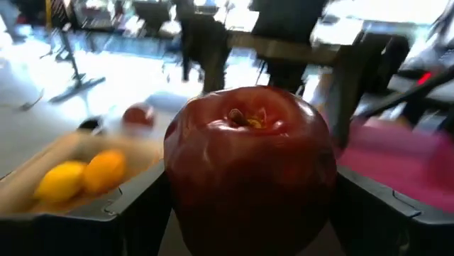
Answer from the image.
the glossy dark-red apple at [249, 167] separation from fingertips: 0.032 metres.
